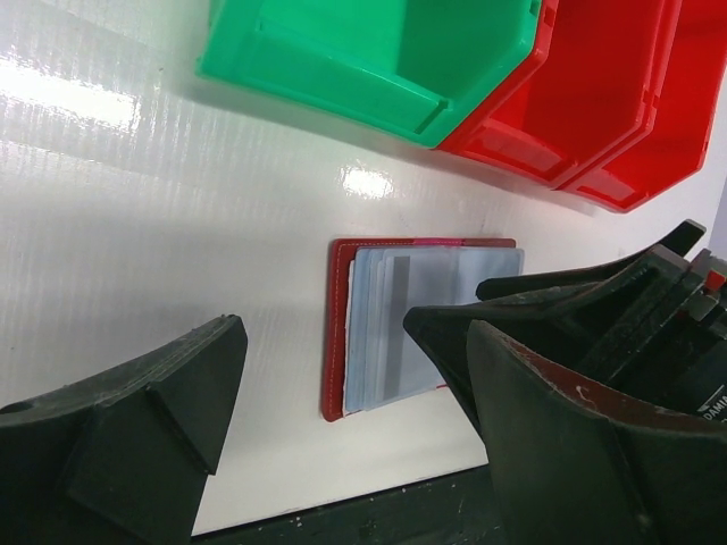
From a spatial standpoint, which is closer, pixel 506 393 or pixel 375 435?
pixel 506 393

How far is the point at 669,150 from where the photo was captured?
340mm

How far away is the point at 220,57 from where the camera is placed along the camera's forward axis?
153mm

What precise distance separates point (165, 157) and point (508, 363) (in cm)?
15.5

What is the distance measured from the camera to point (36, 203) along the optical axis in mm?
157

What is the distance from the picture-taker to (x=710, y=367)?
0.16 m

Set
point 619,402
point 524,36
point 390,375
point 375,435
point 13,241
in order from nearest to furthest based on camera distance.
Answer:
point 619,402 → point 13,241 → point 524,36 → point 390,375 → point 375,435

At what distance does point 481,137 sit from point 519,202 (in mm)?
115

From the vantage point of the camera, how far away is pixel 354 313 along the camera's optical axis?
0.24 metres

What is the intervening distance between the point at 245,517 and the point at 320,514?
0.170 ft

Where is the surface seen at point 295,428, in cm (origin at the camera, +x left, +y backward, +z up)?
(4.0, -24.6, -8.4)

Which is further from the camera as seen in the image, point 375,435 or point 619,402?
point 375,435

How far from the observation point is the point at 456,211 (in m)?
0.29

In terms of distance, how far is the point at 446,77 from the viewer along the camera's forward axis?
0.687ft

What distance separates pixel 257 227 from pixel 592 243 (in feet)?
1.09

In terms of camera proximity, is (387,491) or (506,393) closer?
(506,393)

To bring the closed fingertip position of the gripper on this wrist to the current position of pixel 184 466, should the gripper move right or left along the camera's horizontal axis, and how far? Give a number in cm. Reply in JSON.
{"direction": "left", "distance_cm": 3.8}

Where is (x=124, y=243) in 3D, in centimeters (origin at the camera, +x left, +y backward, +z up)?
(9.8, -17.7, 1.3)

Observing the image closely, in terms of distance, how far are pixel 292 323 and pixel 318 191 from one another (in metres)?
0.07

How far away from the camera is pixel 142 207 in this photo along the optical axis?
179 millimetres

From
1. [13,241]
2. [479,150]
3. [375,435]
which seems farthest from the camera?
[375,435]

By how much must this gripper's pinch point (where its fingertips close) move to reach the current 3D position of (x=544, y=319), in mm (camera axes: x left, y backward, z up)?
(-75, -27, -1)

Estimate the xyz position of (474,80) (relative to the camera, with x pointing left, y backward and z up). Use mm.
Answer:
(-47, -197, 88)

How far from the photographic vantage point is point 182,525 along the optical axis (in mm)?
101

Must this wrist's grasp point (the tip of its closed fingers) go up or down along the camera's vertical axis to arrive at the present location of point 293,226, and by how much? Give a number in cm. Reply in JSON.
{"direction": "up", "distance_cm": 4.1}

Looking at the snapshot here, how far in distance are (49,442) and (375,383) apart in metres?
0.21

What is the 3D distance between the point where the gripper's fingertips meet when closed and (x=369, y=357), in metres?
0.11
